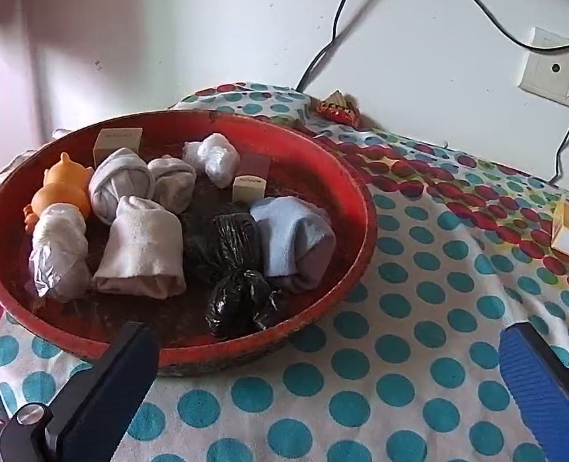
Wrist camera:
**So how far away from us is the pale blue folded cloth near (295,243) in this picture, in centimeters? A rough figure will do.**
It's about 28 cm away.

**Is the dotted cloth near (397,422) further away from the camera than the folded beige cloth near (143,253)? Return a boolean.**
false

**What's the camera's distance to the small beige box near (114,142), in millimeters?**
I'd estimate 357 mm.

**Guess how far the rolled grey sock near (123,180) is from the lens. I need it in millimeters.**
The rolled grey sock near (123,180) sits about 301 mm away.

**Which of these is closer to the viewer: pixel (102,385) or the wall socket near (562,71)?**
Pixel (102,385) is in front.

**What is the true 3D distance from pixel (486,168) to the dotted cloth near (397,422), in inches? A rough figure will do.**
Straight line: 16 in.

